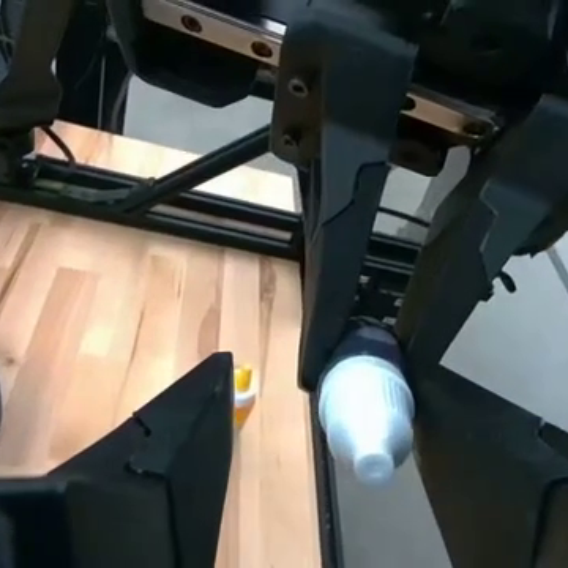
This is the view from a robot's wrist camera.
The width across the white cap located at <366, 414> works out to 0.016 meters.
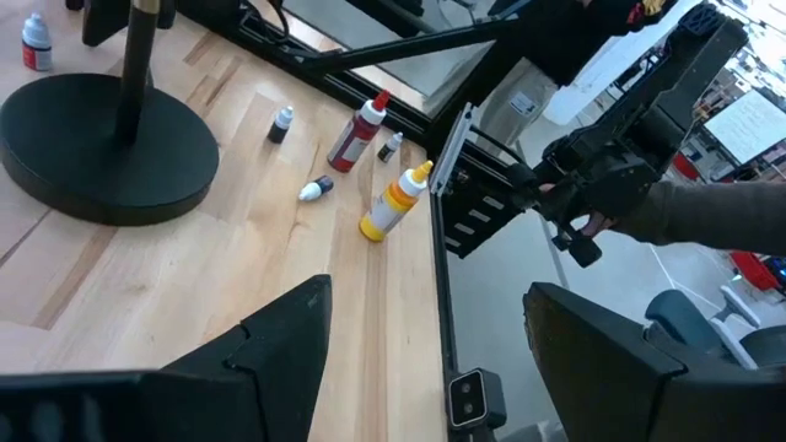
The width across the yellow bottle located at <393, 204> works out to 0.033 meters.
